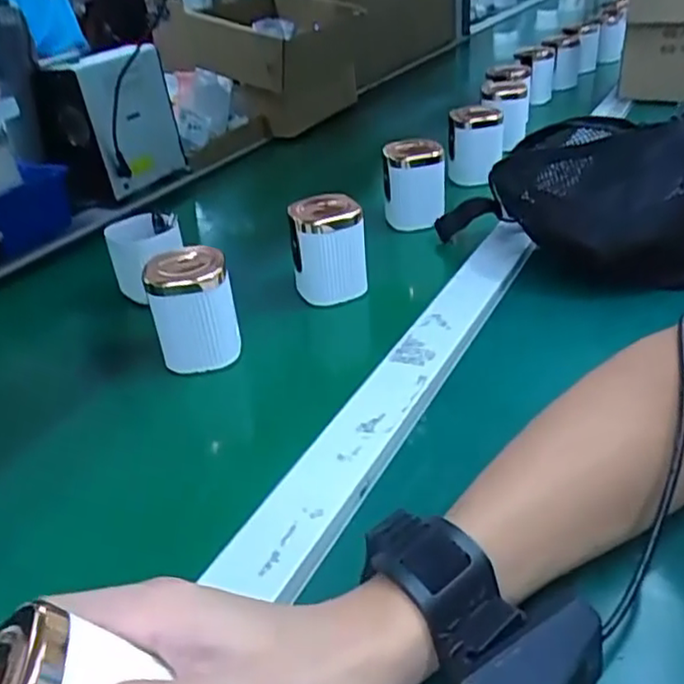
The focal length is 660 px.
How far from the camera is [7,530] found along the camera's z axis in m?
0.428

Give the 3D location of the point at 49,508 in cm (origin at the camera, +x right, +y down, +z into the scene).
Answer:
(-19.4, 11.0, 43.9)

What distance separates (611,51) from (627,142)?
83.5 centimetres

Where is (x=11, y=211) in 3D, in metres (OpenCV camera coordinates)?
(-0.309, -0.122, 0.616)

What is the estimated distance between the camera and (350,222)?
0.501m

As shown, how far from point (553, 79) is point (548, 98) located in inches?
1.58

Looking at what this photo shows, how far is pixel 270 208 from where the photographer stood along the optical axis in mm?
894

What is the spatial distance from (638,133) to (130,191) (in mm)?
512

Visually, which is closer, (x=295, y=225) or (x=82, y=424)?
(x=82, y=424)

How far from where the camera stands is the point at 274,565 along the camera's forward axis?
1.028 ft

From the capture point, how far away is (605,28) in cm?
115.5

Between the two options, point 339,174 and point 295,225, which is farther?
point 339,174

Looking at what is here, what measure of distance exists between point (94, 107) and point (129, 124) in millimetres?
47

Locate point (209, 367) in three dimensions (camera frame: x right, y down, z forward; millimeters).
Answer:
(-92, 18, 462)

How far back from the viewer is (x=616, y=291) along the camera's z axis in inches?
19.97

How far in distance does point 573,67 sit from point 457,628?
105.7cm

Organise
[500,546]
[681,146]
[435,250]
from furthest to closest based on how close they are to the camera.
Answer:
1. [435,250]
2. [681,146]
3. [500,546]

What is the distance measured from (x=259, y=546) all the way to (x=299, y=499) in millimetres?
34

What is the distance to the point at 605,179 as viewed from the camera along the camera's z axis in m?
0.503

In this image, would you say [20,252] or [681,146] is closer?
[681,146]

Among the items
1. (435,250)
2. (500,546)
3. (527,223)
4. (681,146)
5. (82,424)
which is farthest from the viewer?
(435,250)

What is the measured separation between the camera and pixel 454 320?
0.481 m

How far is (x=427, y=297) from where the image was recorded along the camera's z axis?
24.35 inches
